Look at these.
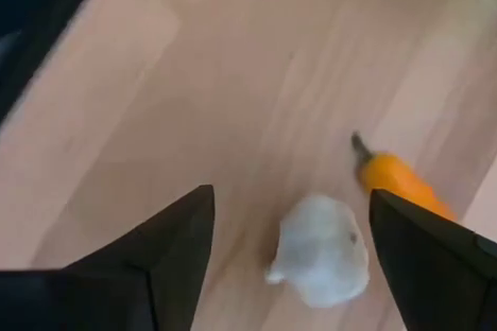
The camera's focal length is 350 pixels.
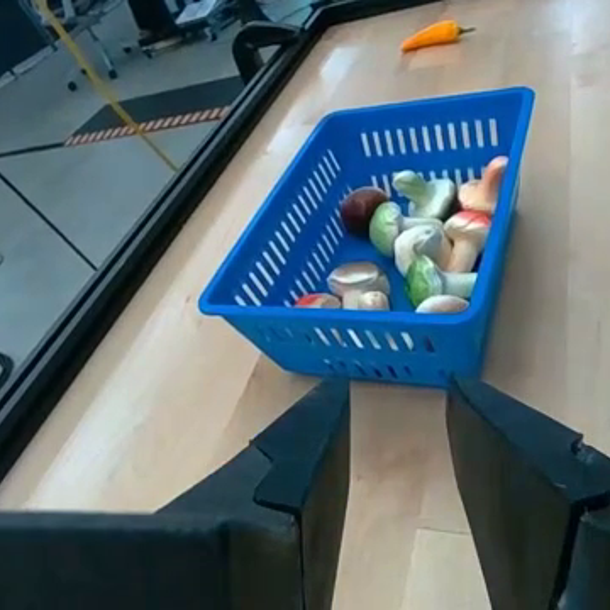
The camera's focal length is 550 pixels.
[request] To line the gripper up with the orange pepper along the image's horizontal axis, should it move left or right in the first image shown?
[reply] right
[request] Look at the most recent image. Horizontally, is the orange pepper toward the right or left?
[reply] right
